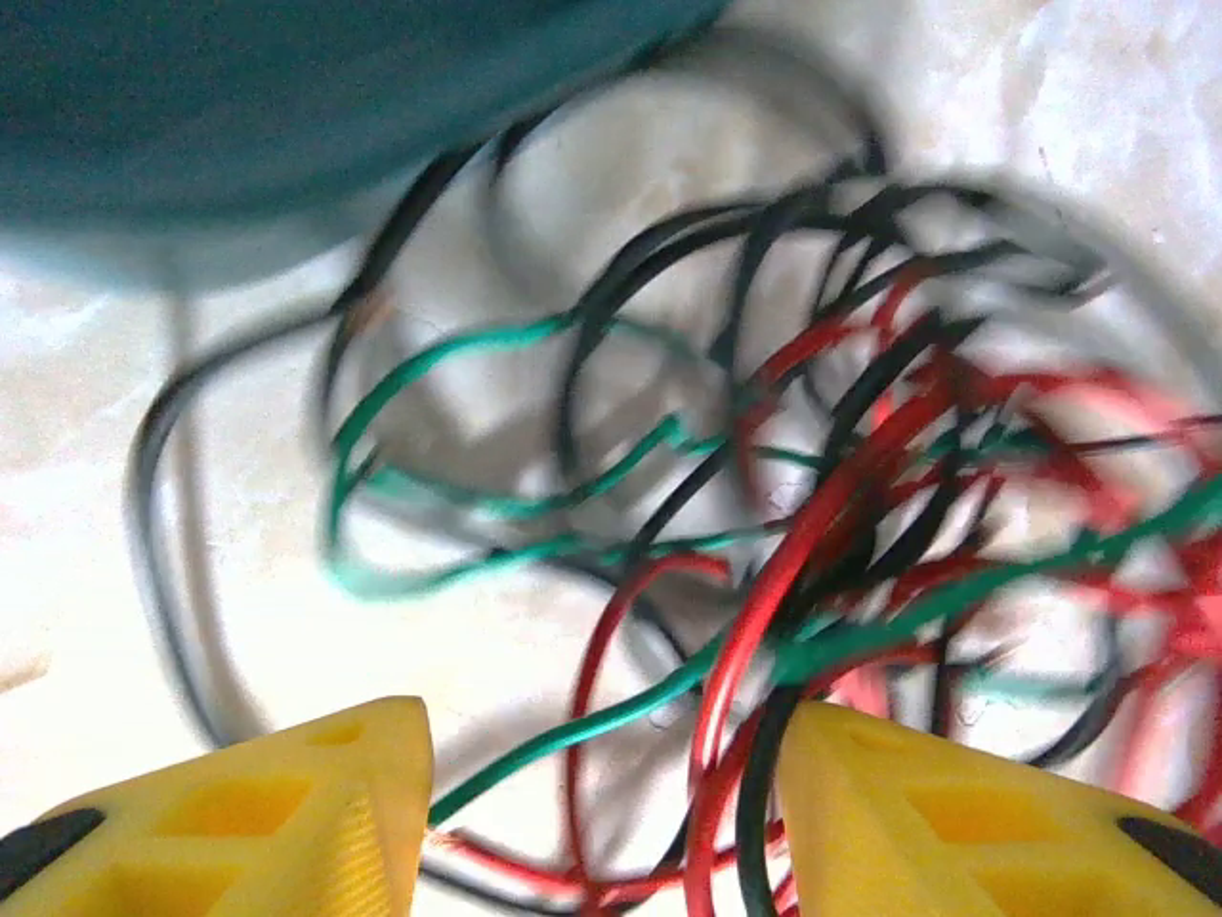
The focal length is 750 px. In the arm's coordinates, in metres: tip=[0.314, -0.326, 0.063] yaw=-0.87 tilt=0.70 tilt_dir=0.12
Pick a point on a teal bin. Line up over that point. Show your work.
Teal bin: at (193, 144)
Where the gripper would land: (498, 680)
Offset right in the picture ≈ -0.054 m
Offset up in the picture ≈ 0.087 m
Picture right, in the arm's axes = (cos(yaw), sin(yaw)) = (cos(-0.87), sin(-0.87)) = (0.645, -0.764)
Picture up, in the arm's axes = (-sin(yaw), cos(yaw)) = (0.764, 0.645)
Move = offset right * picture right + offset up * picture up = -0.054 * (0.645, -0.764) + 0.087 * (0.764, 0.645) = (0.032, 0.097) m
New position = tip + move = (0.314, -0.326) + (0.032, 0.097) = (0.346, -0.229) m
Distance to move = sqrt(0.032^2 + 0.097^2) = 0.102 m
Already lined up (within 0.02 m)? 0.102 >= 0.02, so no
